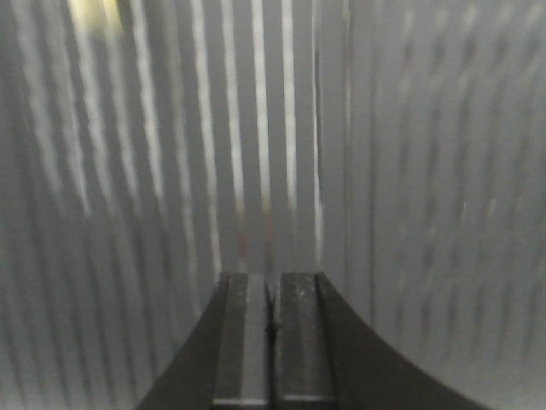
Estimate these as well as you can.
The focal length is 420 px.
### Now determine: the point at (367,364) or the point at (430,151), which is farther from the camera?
point at (430,151)

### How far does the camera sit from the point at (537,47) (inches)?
8.8

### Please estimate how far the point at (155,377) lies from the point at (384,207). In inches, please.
7.5

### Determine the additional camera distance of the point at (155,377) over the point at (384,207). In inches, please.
1.6

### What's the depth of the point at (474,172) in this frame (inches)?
9.4

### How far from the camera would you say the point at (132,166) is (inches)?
10.0

